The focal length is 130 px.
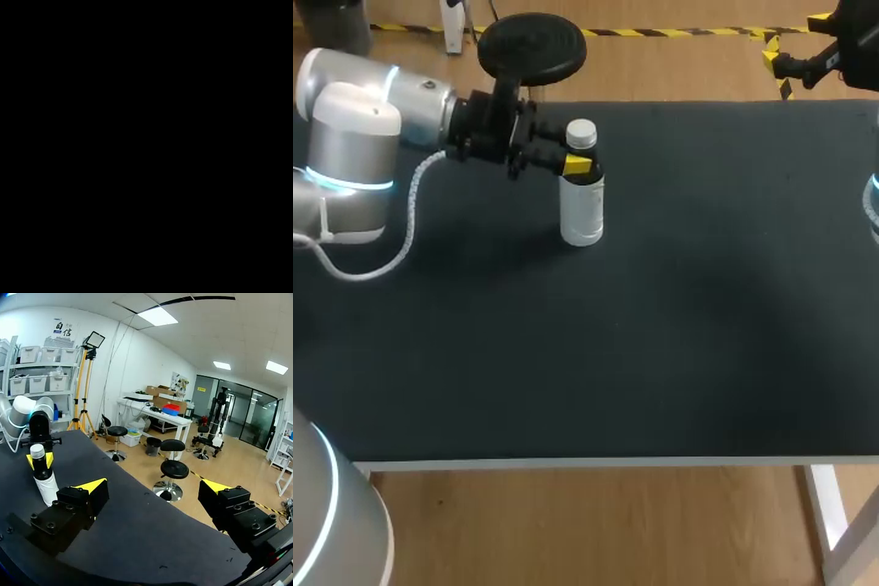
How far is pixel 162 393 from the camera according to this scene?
3406mm

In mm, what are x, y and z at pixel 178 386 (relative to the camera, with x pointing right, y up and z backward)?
(1171, 1964, -4395)

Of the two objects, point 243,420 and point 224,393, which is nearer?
point 224,393

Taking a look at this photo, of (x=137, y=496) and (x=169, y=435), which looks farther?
(x=169, y=435)

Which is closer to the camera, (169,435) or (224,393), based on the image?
(224,393)

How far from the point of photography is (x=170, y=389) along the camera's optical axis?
403.1cm

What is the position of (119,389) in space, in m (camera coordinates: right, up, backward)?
(-0.621, 1.148, -2.755)

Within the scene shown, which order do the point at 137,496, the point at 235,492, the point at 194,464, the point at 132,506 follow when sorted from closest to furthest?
the point at 235,492
the point at 132,506
the point at 137,496
the point at 194,464

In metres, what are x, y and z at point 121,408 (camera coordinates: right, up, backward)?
(-0.589, 0.725, -2.948)

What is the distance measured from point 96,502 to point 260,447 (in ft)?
19.937

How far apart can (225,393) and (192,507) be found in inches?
109.69

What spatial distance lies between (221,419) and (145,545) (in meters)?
3.619

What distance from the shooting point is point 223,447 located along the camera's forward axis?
136.82 inches

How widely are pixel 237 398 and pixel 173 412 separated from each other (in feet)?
13.066

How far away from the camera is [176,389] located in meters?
4.360

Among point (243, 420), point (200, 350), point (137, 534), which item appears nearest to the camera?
point (137, 534)

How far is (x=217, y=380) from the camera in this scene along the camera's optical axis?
4.414 m

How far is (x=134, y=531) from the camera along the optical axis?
28.3cm

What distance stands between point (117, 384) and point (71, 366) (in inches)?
51.38

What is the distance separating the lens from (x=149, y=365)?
305.5cm

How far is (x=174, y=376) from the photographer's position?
399.5cm

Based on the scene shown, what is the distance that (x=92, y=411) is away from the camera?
2.478 meters

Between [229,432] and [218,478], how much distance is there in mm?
3630
